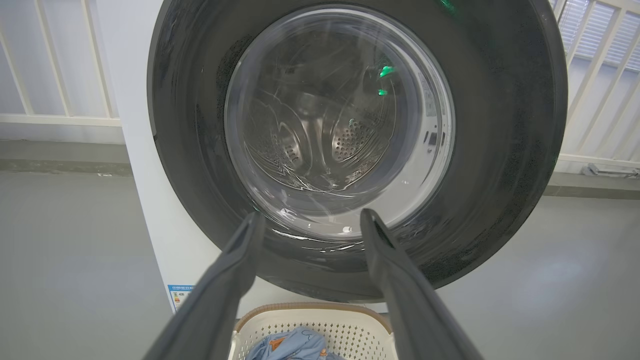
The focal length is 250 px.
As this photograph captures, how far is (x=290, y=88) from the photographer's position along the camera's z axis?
1.201 feet

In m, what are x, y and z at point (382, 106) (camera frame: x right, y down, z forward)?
(0.097, -0.102, 0.382)

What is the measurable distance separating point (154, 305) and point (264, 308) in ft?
0.96

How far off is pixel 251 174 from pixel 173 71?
0.17m

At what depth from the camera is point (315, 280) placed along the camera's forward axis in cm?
38.2

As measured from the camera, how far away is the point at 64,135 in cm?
107.8

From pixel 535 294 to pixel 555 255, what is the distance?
0.889 feet

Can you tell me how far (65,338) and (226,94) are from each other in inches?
22.75

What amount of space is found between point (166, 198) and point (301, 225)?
0.703 feet

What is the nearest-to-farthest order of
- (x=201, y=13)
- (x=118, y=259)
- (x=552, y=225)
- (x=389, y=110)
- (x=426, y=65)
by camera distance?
(x=201, y=13), (x=426, y=65), (x=389, y=110), (x=118, y=259), (x=552, y=225)

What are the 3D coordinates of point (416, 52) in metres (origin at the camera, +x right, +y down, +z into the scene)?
(0.125, -0.155, 0.316)

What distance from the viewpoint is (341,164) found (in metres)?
0.43

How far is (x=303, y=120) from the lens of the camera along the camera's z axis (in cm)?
39.2

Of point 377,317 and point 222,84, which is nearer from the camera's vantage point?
point 222,84

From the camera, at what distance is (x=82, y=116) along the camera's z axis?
3.287 feet

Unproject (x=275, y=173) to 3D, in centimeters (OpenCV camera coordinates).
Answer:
(-7.1, 0.1, 41.3)

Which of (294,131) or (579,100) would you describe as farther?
(579,100)

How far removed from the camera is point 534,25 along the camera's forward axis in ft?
0.70

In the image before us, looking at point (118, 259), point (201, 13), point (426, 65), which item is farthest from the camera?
point (118, 259)

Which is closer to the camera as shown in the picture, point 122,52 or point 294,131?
point 122,52

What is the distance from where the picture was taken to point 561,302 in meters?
0.66

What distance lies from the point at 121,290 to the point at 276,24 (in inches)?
26.14

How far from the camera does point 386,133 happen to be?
400 mm
